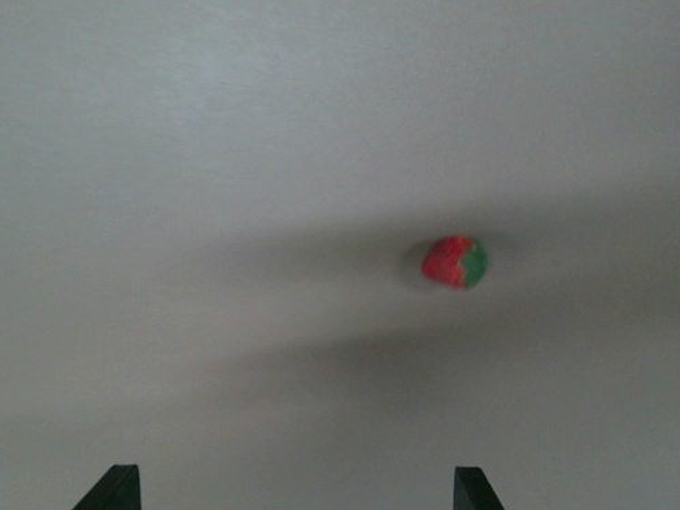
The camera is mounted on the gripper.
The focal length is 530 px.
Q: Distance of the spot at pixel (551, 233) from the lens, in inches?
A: 13.0in
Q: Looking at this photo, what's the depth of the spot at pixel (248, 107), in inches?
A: 12.2in
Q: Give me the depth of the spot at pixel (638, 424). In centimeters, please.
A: 35.8cm
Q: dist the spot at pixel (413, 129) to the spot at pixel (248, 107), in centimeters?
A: 9.7cm
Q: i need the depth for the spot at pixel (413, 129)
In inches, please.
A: 12.4in
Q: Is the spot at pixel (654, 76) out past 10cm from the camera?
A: Yes
